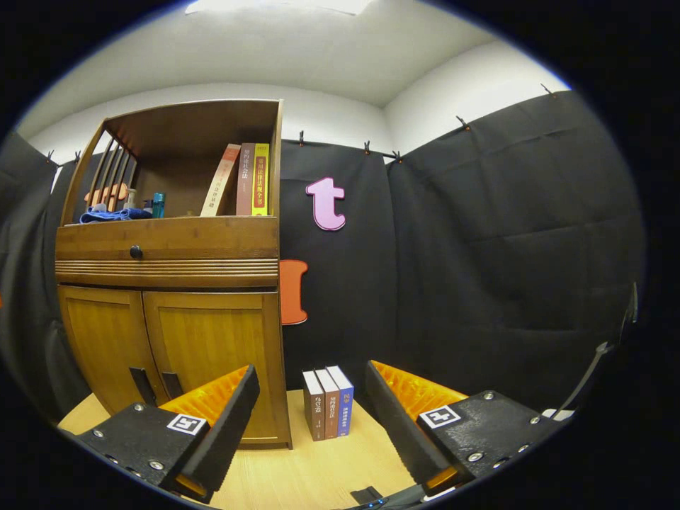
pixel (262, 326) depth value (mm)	400
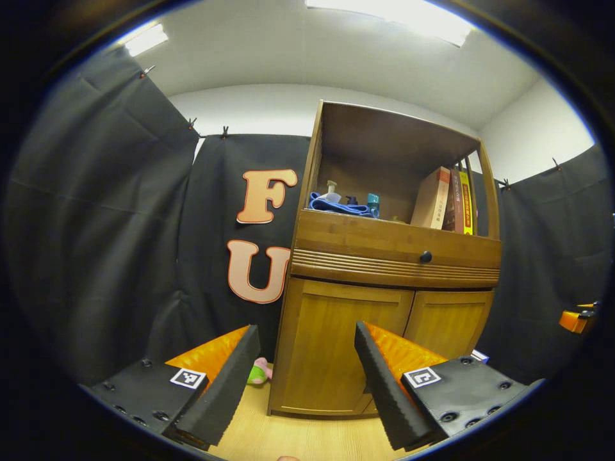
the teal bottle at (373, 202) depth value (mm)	644
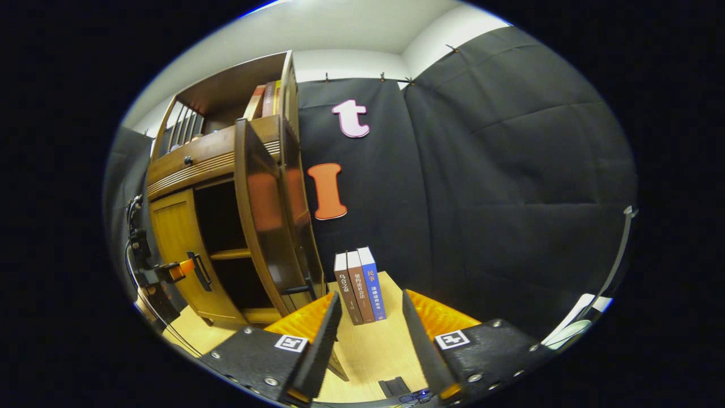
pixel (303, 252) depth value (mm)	451
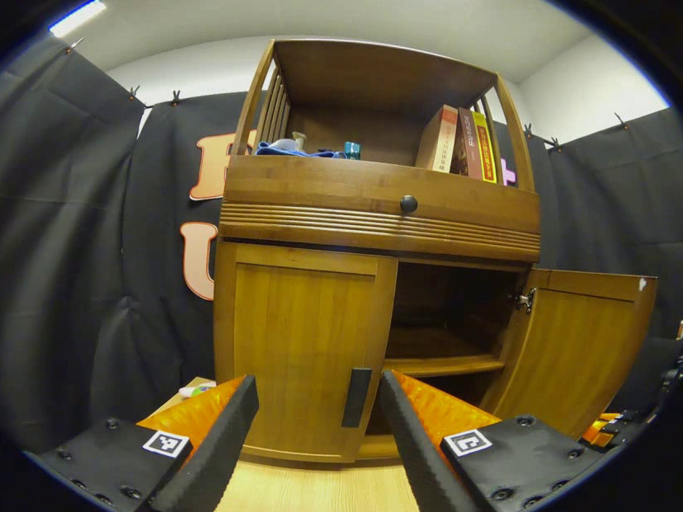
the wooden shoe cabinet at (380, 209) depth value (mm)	387
